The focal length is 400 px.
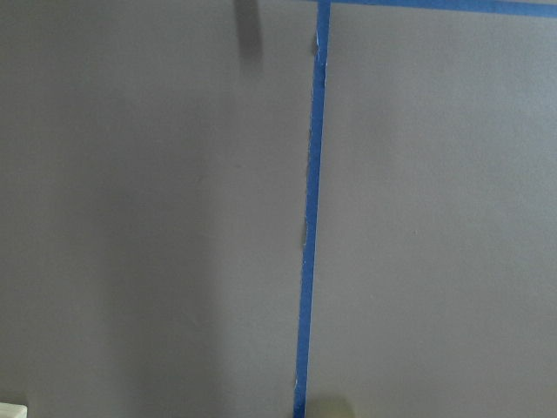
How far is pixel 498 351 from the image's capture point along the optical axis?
1.148ft

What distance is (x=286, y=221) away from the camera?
33.5 centimetres

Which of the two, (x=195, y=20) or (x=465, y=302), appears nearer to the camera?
(x=195, y=20)

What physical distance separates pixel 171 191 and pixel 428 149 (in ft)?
0.703

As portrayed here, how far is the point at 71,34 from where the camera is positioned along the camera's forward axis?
316 mm

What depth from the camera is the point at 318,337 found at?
34.4 centimetres

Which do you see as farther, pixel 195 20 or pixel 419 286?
pixel 419 286

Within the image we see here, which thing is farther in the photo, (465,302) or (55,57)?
(465,302)

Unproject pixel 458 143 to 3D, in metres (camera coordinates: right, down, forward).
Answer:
(0.148, -0.053, 0.333)

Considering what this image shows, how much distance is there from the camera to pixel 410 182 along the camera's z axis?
334 millimetres

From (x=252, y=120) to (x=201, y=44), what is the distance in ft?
0.235

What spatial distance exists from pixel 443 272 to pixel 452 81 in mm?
158

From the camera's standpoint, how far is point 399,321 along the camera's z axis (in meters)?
0.345

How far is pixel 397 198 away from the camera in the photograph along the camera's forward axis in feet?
1.100

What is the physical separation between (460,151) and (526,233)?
0.091 metres

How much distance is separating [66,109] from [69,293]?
0.151m

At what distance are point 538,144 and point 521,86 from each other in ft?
0.163

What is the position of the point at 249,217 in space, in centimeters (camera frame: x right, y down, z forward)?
(-2.5, 0.8, 33.4)

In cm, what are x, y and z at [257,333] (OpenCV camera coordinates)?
(-1.9, 10.8, 34.3)

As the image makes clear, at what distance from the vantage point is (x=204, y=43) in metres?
0.320

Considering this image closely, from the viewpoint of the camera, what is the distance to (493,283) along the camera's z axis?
0.344 metres
